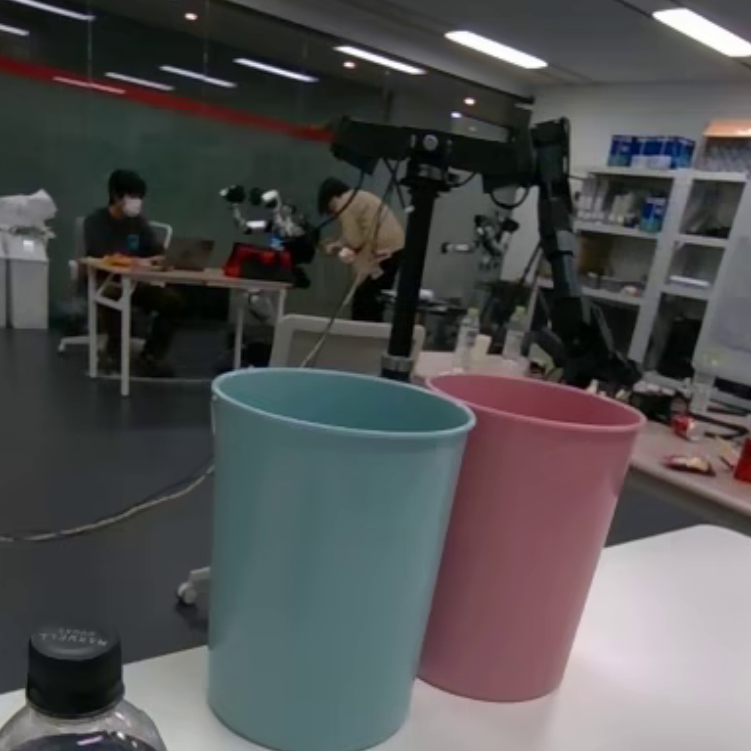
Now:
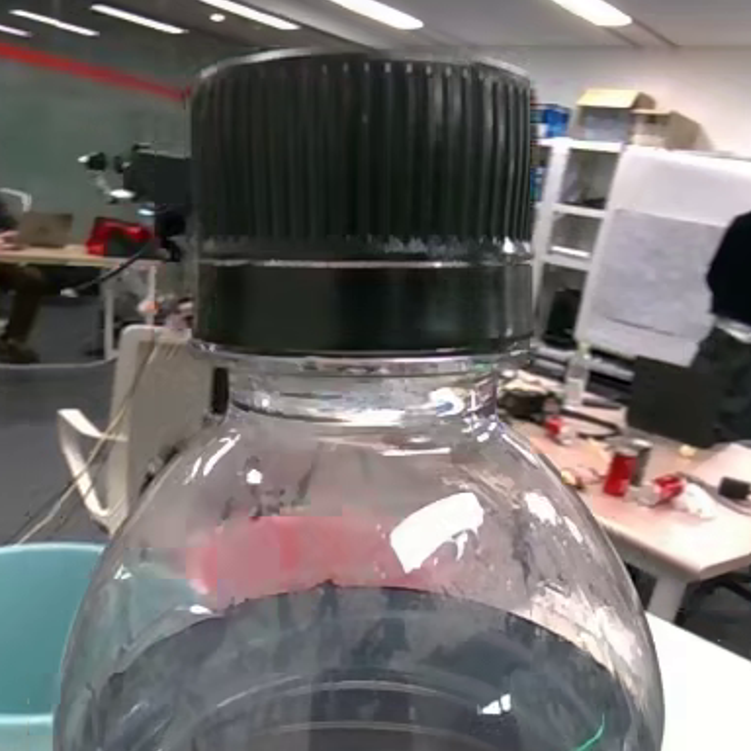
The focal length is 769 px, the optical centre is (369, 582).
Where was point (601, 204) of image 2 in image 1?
[724, 233]
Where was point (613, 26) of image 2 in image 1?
[744, 57]
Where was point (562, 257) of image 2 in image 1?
[681, 286]
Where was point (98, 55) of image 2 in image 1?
[238, 103]
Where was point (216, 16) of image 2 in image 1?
[348, 63]
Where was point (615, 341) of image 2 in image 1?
[734, 369]
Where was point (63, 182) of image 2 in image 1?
[204, 214]
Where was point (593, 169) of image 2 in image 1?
[717, 198]
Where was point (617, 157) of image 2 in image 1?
[742, 186]
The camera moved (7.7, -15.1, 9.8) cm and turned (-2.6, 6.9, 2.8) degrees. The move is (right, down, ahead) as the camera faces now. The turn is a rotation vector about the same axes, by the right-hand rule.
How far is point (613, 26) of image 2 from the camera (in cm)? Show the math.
Match in image 1: (744, 57)
Lens distortion: too large to triangulate
Depth: about 602.8 cm
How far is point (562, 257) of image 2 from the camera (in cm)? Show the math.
Match in image 1: (681, 286)
Lens distortion: small
With the camera's turn undone = (681, 286) rotated by (2.6, -6.9, -2.8) degrees = (567, 245)
Shift in y = 245 - 257 = -12 px
Pixels from centre = 245 - 582 = -337 px
Depth = (focal length * move down - pixels from centre * move ahead) / shift = (769 * (-15.1) - (-337) * 9.8) / (-12) = (-11611.9 - (-3302.6)) / (-12) = -8309.3 / (-12) = 692.4 cm
